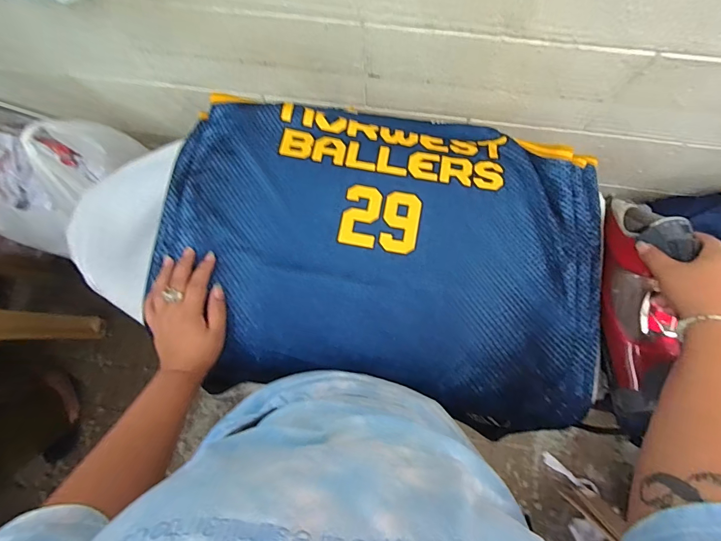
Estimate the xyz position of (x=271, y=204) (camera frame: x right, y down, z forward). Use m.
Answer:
(-0.122, -0.092, 0.520)

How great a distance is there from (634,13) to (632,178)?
0.51 metres

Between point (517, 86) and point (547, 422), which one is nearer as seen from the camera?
point (547, 422)

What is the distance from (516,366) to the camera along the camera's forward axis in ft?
1.57

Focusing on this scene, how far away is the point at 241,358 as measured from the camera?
50.3cm

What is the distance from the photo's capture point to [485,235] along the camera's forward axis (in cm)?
50.8

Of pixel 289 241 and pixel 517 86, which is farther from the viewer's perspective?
pixel 517 86

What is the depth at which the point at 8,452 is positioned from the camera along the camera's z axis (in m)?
1.07

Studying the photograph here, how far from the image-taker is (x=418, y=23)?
51.3cm

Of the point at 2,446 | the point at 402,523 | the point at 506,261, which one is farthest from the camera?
the point at 2,446

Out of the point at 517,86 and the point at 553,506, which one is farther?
the point at 553,506

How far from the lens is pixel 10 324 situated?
0.96 m

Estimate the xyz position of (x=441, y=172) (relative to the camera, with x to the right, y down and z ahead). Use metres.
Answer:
(0.113, -0.138, 0.526)

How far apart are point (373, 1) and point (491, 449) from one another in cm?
117.4

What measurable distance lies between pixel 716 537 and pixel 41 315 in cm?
133.9

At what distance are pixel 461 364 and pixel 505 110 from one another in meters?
0.47

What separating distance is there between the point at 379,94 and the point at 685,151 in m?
0.60

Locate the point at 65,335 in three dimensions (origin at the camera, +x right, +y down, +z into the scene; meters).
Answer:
(-0.850, 0.186, 1.108)

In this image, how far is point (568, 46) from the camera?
0.52 metres

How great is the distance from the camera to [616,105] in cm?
61.5

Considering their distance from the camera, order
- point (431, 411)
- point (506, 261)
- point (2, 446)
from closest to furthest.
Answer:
point (431, 411) → point (506, 261) → point (2, 446)

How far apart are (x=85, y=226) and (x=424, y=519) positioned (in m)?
0.68

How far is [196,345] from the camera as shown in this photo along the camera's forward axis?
47.5cm
